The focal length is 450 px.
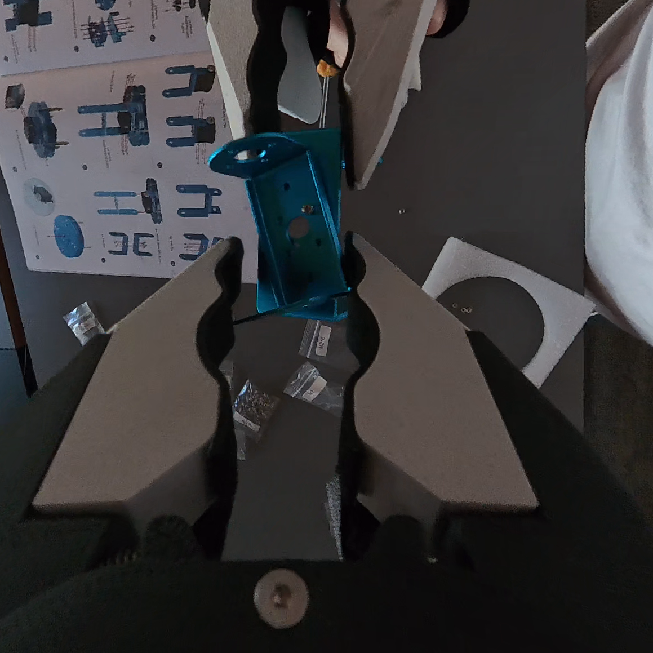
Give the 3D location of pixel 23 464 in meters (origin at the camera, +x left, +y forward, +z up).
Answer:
(0.046, 0.068, -0.021)

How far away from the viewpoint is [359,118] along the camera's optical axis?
0.120m

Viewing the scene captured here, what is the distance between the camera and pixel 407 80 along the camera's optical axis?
4.90 inches

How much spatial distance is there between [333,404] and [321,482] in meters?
0.089

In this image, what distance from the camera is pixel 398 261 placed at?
0.388 m

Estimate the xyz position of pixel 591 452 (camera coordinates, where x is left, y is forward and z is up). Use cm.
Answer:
(-4.0, 7.5, -1.9)

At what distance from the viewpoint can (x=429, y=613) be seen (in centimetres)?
5.3

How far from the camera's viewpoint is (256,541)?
1.714ft

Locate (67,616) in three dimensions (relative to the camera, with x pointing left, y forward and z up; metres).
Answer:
(0.028, 0.050, -0.031)

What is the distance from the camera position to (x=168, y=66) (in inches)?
14.75

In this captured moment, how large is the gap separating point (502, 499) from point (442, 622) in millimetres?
21

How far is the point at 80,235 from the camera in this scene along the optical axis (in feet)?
1.494

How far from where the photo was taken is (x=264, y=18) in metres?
0.135

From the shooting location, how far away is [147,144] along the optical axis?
1.302 feet
